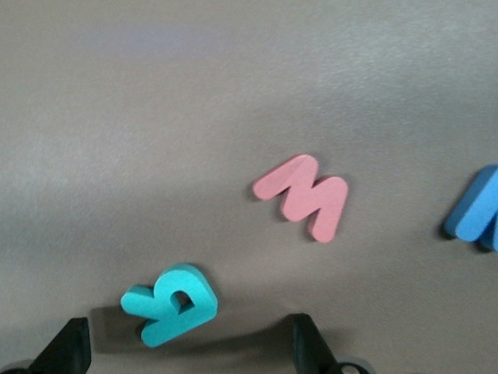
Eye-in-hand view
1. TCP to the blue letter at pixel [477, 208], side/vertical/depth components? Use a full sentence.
Using the gripper's own axes, the move from the fingertips to the blue letter at pixel [477, 208] is 4.2 in to the right, 2.3 in up and 1.3 in back.
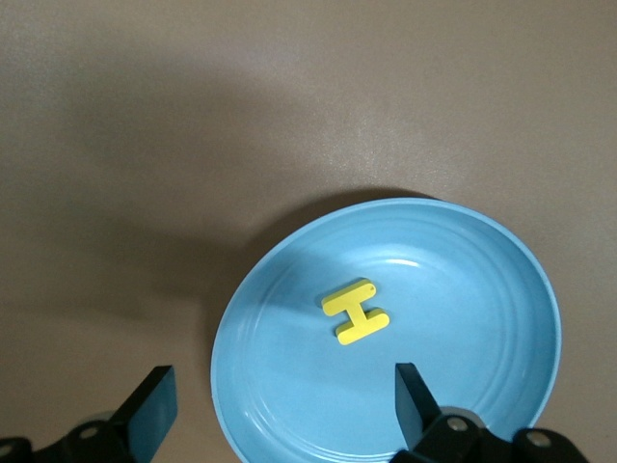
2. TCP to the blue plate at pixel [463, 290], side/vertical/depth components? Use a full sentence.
Using the gripper's own axes, the move from the fingertips to the blue plate is 4.0 in to the right, 0.8 in up and 2.2 in forward.
